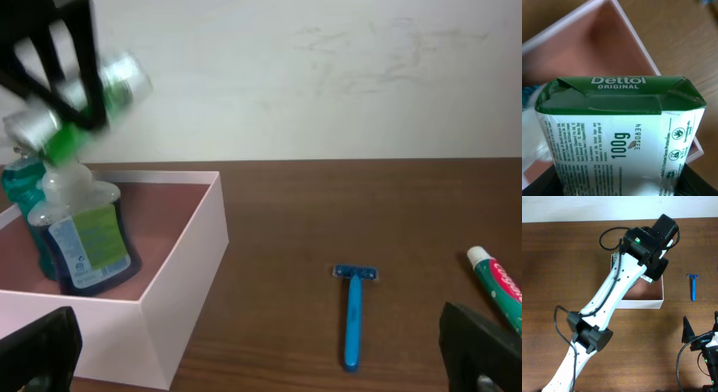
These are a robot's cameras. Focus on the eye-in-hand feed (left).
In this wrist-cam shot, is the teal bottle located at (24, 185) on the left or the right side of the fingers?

Left

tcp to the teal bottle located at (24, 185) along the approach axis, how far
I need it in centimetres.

23.0 cm

